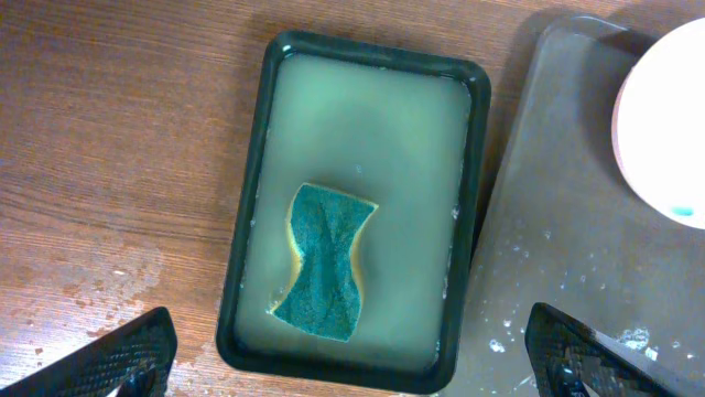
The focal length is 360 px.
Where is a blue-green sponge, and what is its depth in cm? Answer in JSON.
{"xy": [325, 263], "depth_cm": 28.7}
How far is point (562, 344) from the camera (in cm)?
8.0
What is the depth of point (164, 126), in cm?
31.8
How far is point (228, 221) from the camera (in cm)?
31.5
